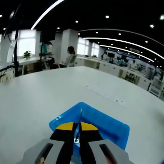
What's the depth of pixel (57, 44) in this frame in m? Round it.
4.3 m
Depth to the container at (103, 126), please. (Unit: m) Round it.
0.2 m
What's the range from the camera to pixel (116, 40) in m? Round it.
3.9 m
